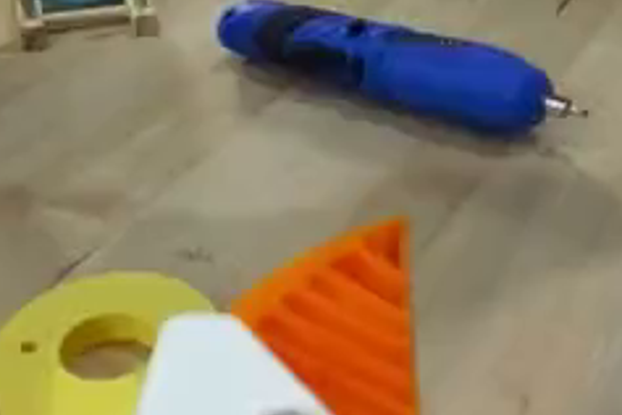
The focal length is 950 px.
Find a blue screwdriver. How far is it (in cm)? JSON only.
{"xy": [457, 80], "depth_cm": 51.4}
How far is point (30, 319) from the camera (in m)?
0.383
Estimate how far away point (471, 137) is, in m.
0.531
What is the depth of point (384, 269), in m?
0.175
